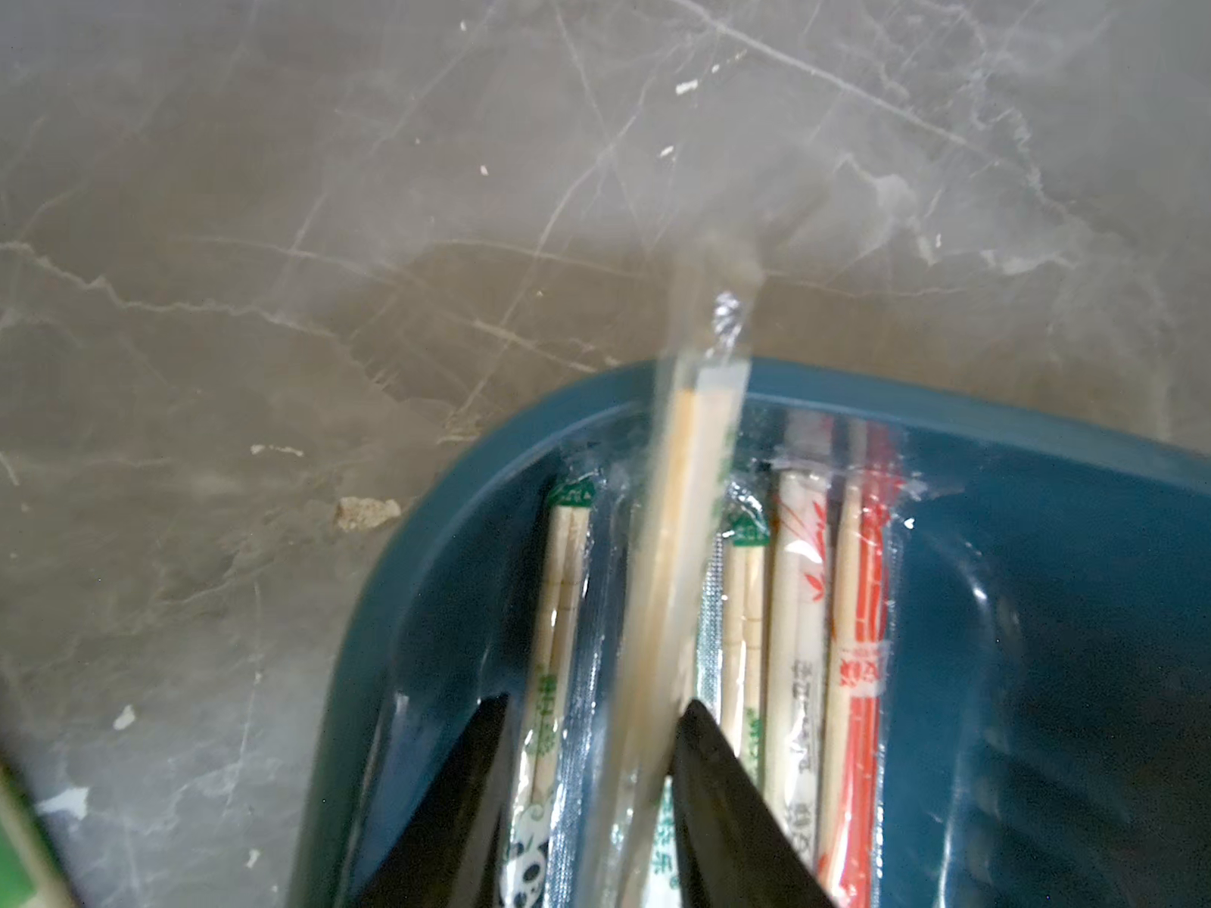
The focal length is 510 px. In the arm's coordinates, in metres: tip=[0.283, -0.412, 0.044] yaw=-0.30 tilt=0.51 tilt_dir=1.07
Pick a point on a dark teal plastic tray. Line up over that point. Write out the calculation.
Dark teal plastic tray: pixel (1045, 603)
Spot straight below the gripper: (572, 683)
Error right in the picture ~ 0.113 m
Error up in the picture ~ 0.015 m
Picture right, in the arm's axes = (cos(yaw), sin(yaw)) = (cos(-0.30), sin(-0.30)) = (0.955, -0.296)
Picture up, in the arm's axes = (-sin(yaw), cos(yaw)) = (0.296, 0.955)
Move = error right * picture right + error up * picture up = 0.113 * (0.955, -0.296) + 0.015 * (0.296, 0.955) = (0.112, -0.019) m
Goal = tip + move = (0.283, -0.412) + (0.112, -0.019) = (0.395, -0.431) m
Distance to move = sqrt(0.112**2 + (-0.019)**2) = 0.114 m
Lined up already (within 0.02 m)? 0.114 >= 0.02, so no
